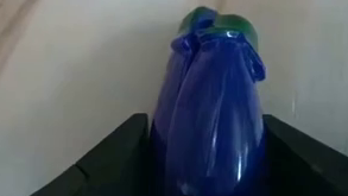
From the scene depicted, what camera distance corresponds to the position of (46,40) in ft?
0.38

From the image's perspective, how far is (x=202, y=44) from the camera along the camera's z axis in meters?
0.09

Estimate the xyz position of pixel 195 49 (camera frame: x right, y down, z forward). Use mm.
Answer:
(5, -12, 94)

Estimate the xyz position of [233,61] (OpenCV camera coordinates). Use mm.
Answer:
(14, -9, 91)

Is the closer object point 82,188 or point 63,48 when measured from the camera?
point 82,188

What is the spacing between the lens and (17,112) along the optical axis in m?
0.11

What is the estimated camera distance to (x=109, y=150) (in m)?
0.08

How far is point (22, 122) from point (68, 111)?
0.01 metres

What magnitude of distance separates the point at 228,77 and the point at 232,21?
0.02m

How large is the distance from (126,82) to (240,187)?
49 mm

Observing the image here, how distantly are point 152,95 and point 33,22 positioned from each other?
4.2cm

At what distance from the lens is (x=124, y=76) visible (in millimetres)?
117

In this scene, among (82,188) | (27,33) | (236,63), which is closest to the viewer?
(82,188)

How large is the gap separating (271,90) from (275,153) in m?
0.04

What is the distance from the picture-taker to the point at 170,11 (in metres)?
0.13

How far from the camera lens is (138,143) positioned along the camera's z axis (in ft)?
0.29

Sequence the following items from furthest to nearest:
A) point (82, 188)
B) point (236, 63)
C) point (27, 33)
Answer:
point (27, 33)
point (236, 63)
point (82, 188)

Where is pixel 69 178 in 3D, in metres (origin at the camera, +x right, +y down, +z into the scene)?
(-0.019, 0.014, 0.071)

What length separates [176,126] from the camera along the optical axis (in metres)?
0.09

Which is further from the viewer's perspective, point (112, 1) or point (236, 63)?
point (112, 1)

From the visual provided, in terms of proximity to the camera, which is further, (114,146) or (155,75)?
(155,75)

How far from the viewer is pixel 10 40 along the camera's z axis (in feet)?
0.37

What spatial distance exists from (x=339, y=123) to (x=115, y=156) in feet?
0.27
